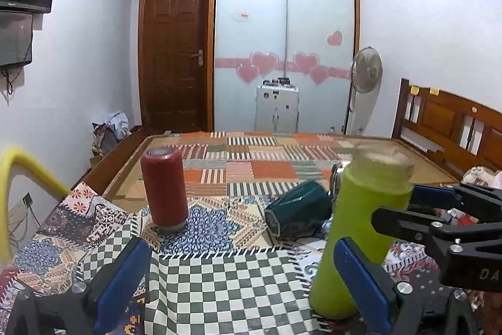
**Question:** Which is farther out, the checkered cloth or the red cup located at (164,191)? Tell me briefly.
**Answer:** Farther: the red cup

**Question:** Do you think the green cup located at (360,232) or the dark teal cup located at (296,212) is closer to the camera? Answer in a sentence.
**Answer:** It's the green cup.

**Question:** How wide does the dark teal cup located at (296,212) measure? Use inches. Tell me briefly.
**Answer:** Somewhere near 4.0 in.

